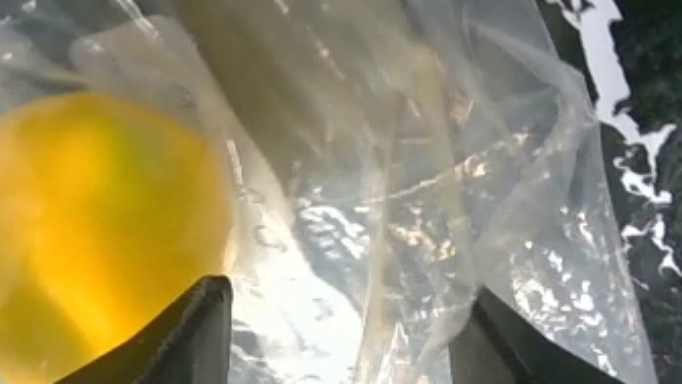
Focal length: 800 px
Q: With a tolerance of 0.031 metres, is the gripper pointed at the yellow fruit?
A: no
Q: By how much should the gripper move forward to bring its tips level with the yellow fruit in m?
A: 0.014
